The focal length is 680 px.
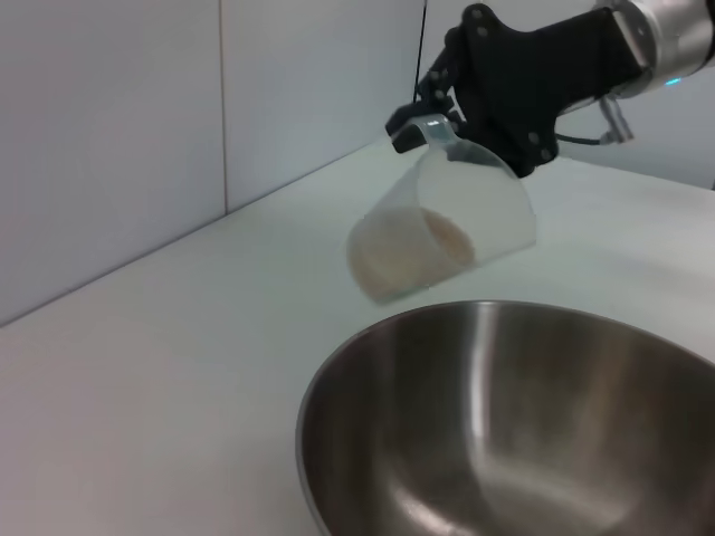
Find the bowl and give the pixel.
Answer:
[503,436]

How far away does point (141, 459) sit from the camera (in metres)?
0.383

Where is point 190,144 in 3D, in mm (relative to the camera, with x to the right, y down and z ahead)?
(-138, -109, 589)

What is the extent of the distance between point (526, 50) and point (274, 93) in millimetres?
344

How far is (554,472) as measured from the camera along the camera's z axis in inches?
14.83

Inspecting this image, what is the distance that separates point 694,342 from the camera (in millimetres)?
514

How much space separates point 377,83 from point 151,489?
1.994 feet

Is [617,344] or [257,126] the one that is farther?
[257,126]

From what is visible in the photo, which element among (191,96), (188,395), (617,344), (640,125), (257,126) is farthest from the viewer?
(640,125)

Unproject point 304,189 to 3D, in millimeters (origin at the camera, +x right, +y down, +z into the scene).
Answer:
(-49, -89, 738)

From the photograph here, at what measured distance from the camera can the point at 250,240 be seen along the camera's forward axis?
624 mm

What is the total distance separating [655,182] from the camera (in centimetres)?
81.0

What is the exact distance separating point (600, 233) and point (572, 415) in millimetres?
340

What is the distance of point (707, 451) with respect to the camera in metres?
0.335

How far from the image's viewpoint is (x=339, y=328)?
505 millimetres

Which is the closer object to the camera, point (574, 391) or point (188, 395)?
point (574, 391)

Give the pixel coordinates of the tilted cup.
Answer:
[447,235]

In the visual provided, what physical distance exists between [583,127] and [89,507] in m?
0.726

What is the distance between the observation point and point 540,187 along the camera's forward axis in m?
0.781
